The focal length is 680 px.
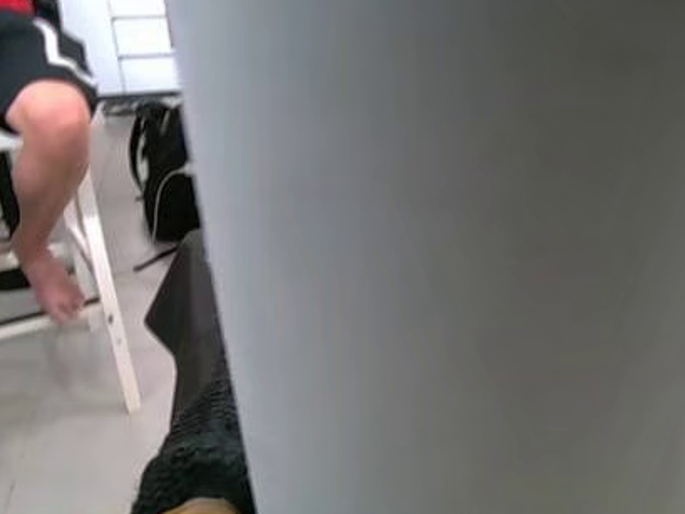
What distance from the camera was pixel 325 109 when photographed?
0.045 metres

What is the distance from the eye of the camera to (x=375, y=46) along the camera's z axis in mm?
43

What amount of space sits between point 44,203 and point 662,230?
119.1 centimetres

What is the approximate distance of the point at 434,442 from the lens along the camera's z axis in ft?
0.175

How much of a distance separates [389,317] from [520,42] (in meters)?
0.021

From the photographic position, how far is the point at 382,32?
0.043 meters

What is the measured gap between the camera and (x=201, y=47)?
1.97 inches

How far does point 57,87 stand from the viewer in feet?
3.421

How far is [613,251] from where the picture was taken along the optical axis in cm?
4.5

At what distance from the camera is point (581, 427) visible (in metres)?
0.051

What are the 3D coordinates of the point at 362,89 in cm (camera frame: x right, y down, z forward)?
(0.1, -1.1, 4.4)

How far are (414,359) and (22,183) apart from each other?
1.167 metres

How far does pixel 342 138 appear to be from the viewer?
0.046 m

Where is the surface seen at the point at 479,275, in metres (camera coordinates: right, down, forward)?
(0.010, 0.001, 0.047)

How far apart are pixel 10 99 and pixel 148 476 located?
3.585 feet

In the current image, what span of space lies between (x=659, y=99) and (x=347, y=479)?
39 millimetres

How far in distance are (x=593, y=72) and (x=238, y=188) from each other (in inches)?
1.06

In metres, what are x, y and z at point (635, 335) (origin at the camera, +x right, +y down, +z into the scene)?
(0.021, 0.006, 0.048)
